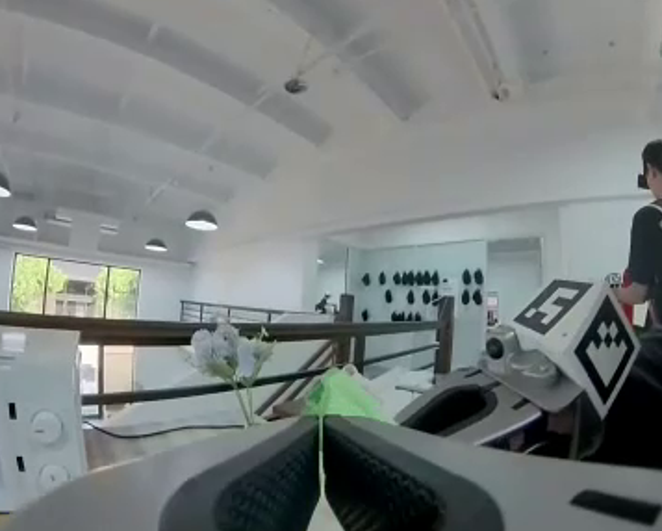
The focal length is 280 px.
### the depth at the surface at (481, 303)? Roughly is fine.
around 159 in

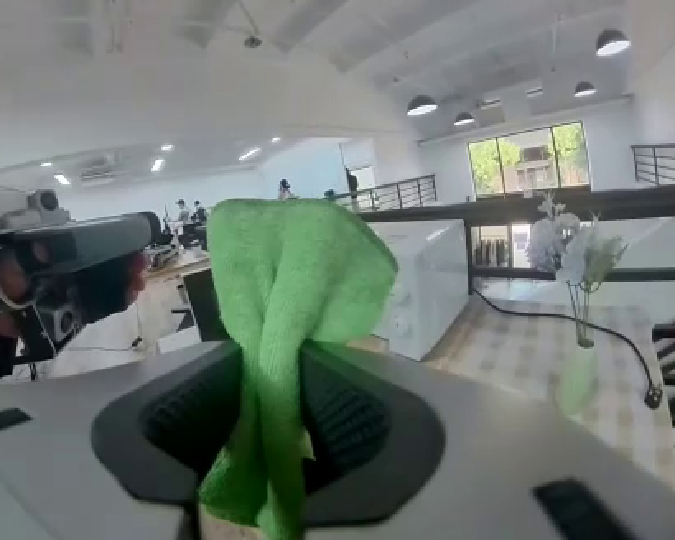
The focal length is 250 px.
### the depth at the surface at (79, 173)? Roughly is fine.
around 96 in

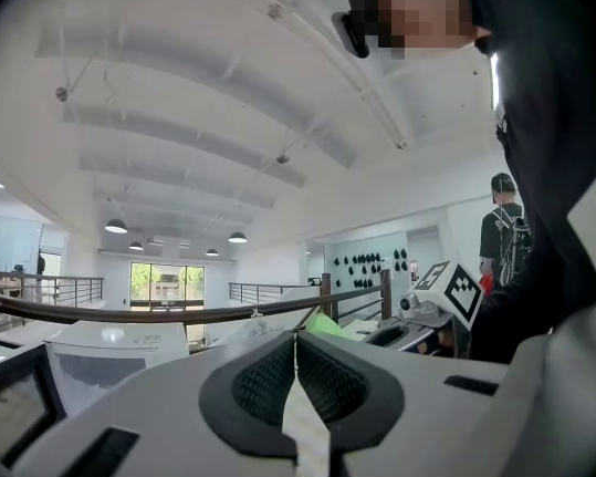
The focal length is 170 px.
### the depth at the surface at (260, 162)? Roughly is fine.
around 134 in

